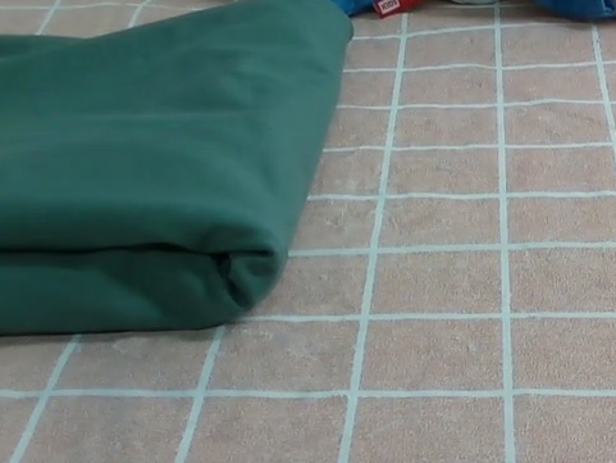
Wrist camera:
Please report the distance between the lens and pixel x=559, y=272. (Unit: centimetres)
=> 40.7 centimetres
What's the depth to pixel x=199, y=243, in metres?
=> 0.389 metres
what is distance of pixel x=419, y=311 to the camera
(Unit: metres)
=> 0.397 metres
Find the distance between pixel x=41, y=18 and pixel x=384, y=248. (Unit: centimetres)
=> 30.2 centimetres
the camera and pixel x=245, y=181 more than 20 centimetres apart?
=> Yes
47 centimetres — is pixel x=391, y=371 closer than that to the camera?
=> Yes
